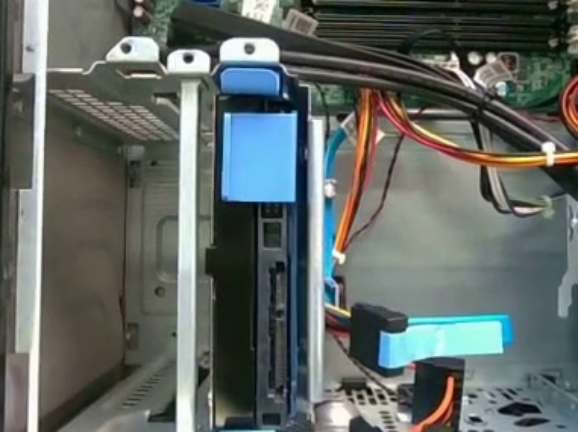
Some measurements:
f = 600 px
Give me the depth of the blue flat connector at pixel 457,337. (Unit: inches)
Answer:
Depth: 8.3 in.
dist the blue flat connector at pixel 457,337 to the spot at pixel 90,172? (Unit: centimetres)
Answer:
Roughly 17.5 cm.
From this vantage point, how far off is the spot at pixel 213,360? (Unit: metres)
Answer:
Looks like 0.180 m.
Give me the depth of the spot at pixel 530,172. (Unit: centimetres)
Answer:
Approximately 32.6 cm.
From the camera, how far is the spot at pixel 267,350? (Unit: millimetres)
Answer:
It's roughly 179 mm from the lens.
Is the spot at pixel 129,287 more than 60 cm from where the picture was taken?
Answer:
No.
